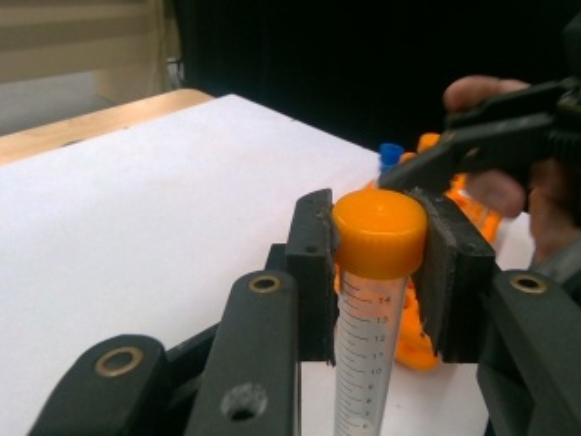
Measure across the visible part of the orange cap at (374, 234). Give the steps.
True span ≈ 1.7 cm
Endpoints: (338, 234), (425, 234)
Span in the image = 425 − 338 = 87 px
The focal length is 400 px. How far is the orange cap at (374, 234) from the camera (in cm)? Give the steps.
Depth = focal length × true span ÷ span in the image = 400 × 1.7 ÷ 87 = 7.8 cm
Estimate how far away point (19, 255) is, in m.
0.312
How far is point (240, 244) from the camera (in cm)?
36.5
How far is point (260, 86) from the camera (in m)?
1.451
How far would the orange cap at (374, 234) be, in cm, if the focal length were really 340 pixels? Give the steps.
Depth = focal length × true span ÷ span in the image = 340 × 1.7 ÷ 87 = 6.6 cm
